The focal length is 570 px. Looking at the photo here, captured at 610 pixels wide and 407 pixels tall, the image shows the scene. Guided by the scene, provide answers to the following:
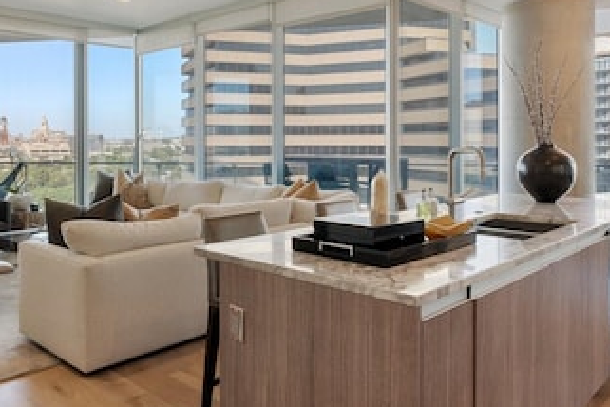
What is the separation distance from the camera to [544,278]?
2.16 metres

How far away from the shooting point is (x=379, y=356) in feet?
5.14

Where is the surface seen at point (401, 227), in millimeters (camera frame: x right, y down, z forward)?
(296, 66, 1847)

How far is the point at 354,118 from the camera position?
591cm

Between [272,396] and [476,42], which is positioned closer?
[272,396]

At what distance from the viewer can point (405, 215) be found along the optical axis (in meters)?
2.32

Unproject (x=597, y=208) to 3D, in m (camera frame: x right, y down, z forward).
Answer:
(1.55, 0.01, 3.24)

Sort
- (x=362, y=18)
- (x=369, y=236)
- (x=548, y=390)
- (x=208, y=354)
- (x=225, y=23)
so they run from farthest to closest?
(x=225, y=23)
(x=362, y=18)
(x=208, y=354)
(x=548, y=390)
(x=369, y=236)

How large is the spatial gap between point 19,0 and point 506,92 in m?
5.69

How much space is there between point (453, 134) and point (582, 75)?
1.38 meters

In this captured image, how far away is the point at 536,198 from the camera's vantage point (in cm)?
328

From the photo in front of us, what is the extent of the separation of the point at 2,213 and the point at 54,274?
334 centimetres

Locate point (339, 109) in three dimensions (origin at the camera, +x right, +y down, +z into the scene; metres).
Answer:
(0.34, -1.00, 5.98)

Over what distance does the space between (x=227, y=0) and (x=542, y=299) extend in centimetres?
531

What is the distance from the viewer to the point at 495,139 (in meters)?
6.91

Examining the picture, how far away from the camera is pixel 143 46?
25.7ft

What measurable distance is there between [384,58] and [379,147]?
882 millimetres

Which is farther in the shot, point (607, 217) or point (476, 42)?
point (476, 42)

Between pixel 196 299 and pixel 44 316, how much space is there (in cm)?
87

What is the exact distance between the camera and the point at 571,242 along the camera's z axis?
237cm

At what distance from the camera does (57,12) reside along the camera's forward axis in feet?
22.1

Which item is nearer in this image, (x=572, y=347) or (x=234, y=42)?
(x=572, y=347)

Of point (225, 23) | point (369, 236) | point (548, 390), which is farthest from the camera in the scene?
point (225, 23)
